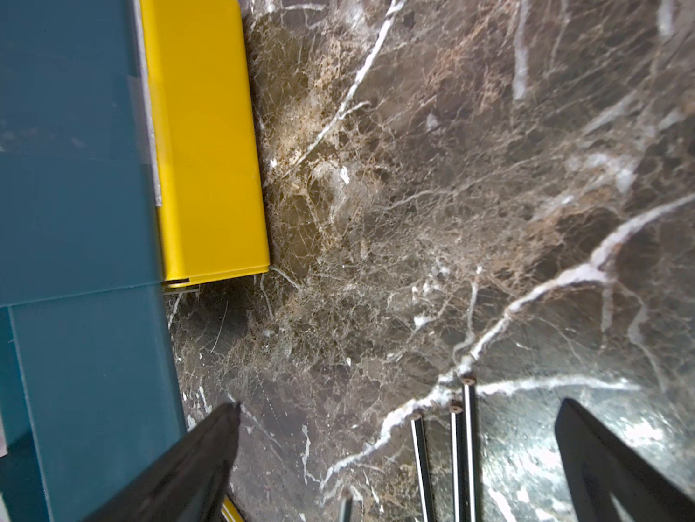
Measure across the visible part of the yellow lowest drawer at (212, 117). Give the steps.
Physical span: about 7.0 cm
Opposite edges: (152, 124), (251, 113)
Span in the image = sqrt((251 - 152)^2 + (124 - 113)^2) = 100 px
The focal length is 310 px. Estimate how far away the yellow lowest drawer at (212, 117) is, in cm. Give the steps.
Distance = focal length * physical span / span in the image = 310 * 7.0 / 100 = 21.7 cm
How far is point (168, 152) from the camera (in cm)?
19.4
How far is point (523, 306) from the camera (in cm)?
15.3
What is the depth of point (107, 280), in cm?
16.4
